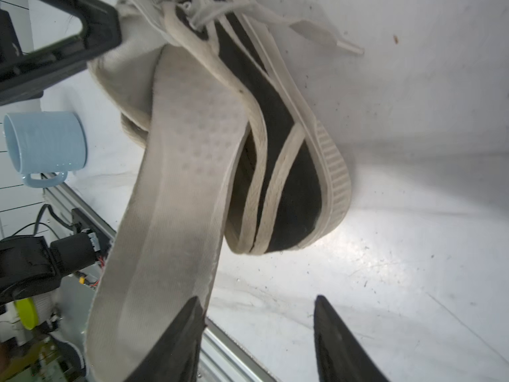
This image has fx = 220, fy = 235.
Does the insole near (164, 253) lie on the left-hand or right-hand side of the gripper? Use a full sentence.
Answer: In the photo, the insole near (164, 253) is found to the left of the gripper.
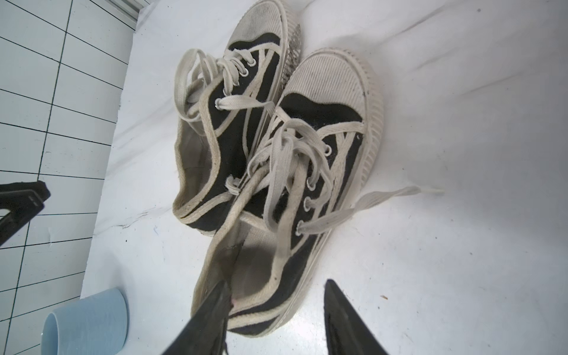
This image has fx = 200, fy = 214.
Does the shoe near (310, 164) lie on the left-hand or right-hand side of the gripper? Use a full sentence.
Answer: In the photo, the shoe near (310, 164) is found to the right of the gripper.
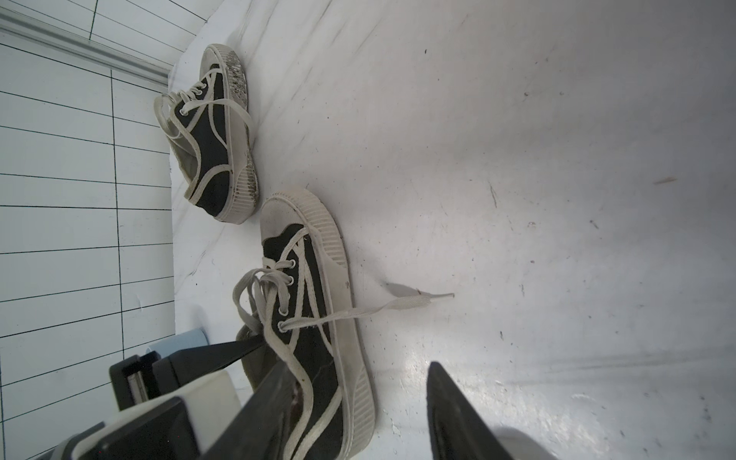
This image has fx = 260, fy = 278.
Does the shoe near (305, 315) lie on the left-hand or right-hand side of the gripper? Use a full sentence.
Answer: In the photo, the shoe near (305, 315) is found to the left of the gripper.
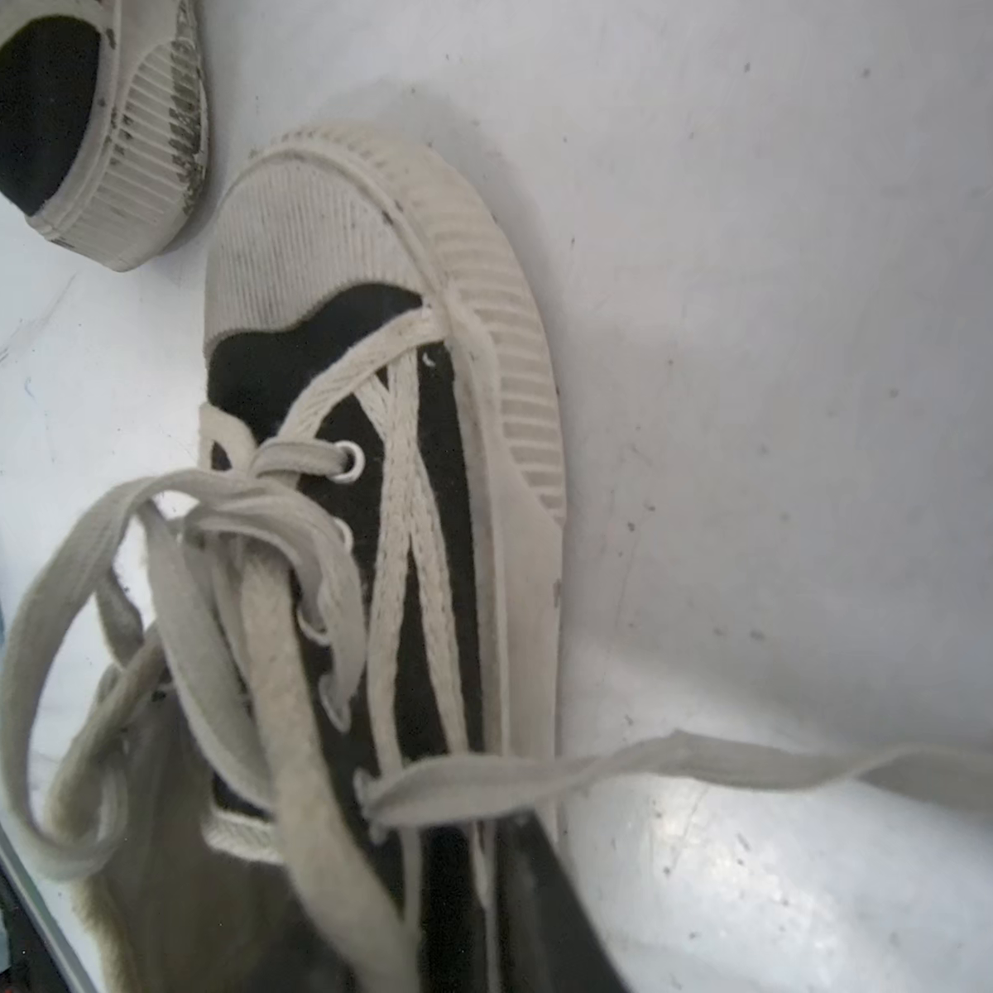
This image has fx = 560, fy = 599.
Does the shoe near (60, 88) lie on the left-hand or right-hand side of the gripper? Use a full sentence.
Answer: In the photo, the shoe near (60, 88) is found to the left of the gripper.
